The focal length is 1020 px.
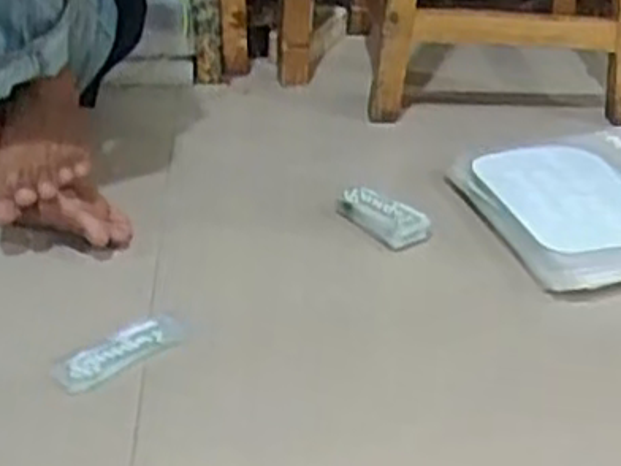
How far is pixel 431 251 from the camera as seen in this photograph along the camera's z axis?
93.7 centimetres

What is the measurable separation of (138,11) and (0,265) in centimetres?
31.9

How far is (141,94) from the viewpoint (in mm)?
1215

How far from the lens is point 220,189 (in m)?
1.066

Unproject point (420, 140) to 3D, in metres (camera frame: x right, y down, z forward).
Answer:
(0.122, -0.103, 1.126)

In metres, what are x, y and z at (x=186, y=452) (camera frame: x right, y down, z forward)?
(-0.089, 0.158, 0.747)

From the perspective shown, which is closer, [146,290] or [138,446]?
[138,446]

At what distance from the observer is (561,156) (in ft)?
3.470

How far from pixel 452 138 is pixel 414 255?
0.243m

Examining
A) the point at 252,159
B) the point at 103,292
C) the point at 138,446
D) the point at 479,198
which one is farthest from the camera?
the point at 252,159

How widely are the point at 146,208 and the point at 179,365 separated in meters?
0.243

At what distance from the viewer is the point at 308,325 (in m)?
0.889

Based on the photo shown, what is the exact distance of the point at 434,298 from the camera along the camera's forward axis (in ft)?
2.965

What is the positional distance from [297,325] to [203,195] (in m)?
0.228

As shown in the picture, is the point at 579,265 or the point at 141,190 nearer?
the point at 579,265

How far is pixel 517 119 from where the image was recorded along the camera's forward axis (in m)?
1.184

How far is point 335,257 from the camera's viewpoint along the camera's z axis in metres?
0.939

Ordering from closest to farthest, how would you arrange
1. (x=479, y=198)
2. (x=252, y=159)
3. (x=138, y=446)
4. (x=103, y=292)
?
(x=138, y=446), (x=103, y=292), (x=479, y=198), (x=252, y=159)

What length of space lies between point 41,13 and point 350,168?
0.340 meters

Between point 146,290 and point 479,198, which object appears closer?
point 146,290

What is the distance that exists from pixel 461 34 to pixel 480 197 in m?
0.229

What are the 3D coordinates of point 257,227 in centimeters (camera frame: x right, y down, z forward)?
(-5.1, -0.5, 98.5)

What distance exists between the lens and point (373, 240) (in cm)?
95.0
